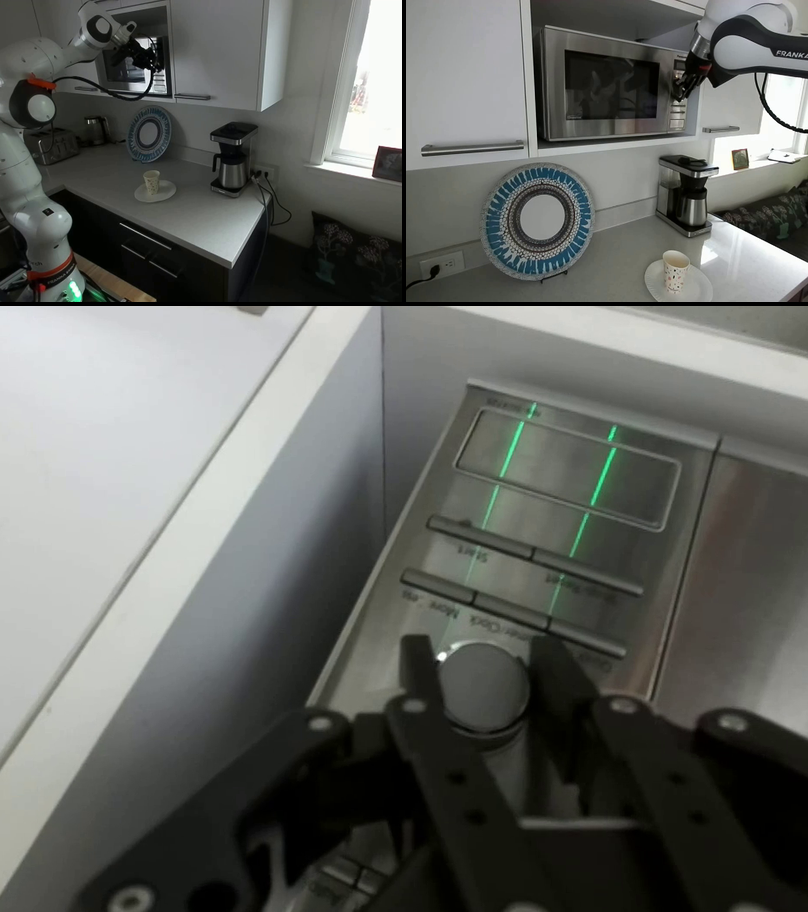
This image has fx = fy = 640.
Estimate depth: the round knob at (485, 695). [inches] 6.7
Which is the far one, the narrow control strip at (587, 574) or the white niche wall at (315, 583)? white niche wall
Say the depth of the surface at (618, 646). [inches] 7.5
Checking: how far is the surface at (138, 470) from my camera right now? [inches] 8.1
